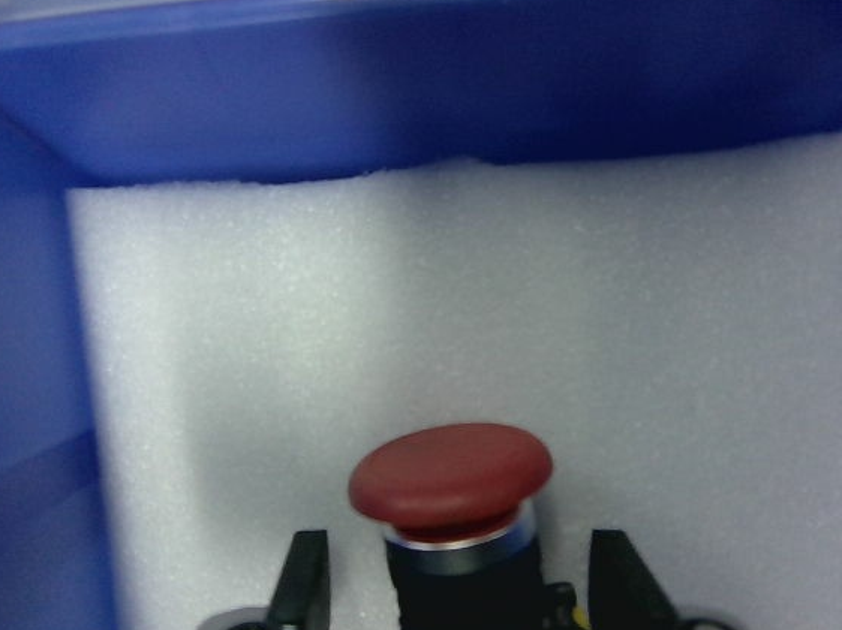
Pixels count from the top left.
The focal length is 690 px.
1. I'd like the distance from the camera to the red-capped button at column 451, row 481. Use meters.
0.117m
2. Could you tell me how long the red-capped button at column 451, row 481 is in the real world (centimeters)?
3.6cm
